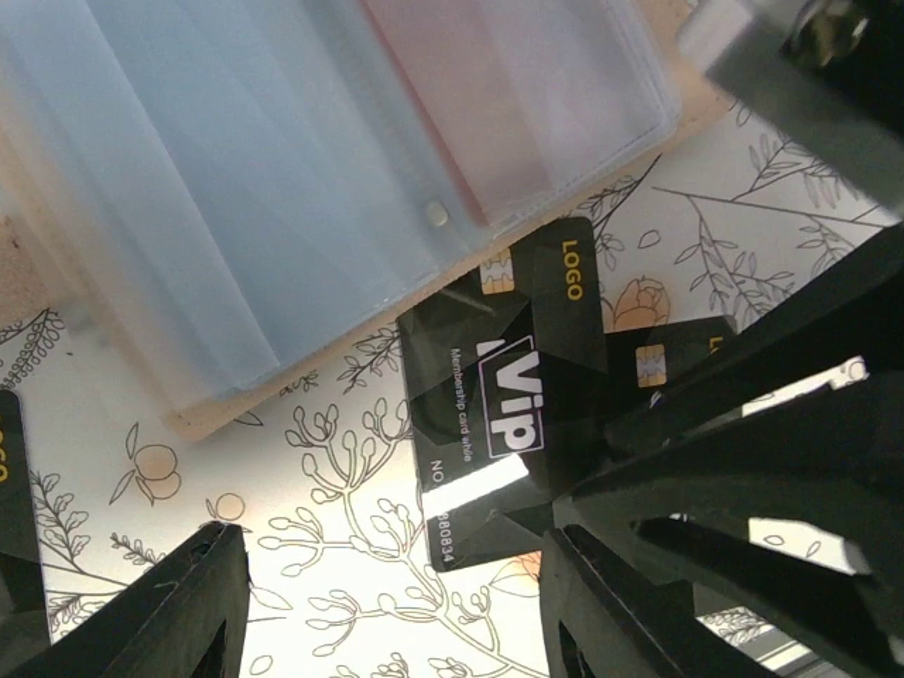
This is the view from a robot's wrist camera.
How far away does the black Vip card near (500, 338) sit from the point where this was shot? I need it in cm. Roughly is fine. 16 centimeters.
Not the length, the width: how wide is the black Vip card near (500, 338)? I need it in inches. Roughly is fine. 2 inches.
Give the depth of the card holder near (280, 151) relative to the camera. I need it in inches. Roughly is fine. 5 inches.
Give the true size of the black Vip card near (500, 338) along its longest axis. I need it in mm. 77 millimeters.
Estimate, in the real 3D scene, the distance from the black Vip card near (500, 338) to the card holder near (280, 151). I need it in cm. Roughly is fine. 7 centimeters.
